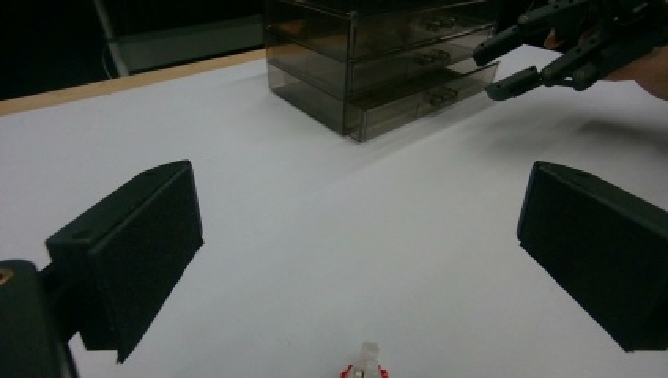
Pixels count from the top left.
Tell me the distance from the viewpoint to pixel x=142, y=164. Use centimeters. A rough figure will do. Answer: Roughly 28 cm.
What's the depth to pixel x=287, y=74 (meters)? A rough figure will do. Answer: The camera is 0.36 m from pixel x=287, y=74.
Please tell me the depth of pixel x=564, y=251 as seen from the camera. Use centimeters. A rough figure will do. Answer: The depth is 8 cm.
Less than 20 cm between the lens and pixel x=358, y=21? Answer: No.
